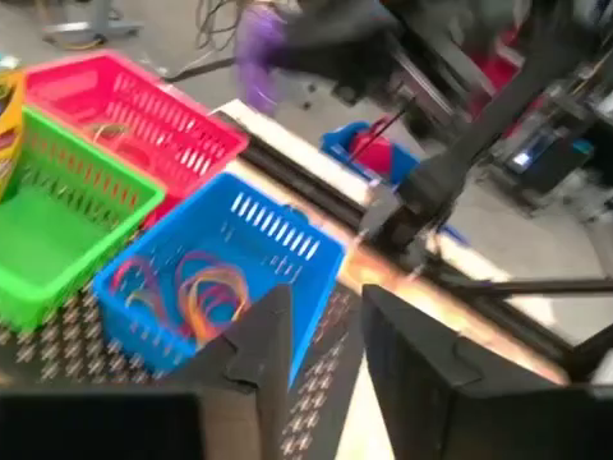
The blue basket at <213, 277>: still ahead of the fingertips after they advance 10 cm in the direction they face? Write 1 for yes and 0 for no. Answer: 1
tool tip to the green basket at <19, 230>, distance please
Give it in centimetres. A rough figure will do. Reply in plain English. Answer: Close to 24 cm.
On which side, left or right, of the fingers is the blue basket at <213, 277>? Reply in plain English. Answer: I'd say left.
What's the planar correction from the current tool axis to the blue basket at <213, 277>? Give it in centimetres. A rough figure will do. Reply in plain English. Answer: It's 7 cm left and 8 cm down.
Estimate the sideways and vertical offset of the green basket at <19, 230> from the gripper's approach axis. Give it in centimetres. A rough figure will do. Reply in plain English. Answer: Move 19 cm left and 3 cm down.
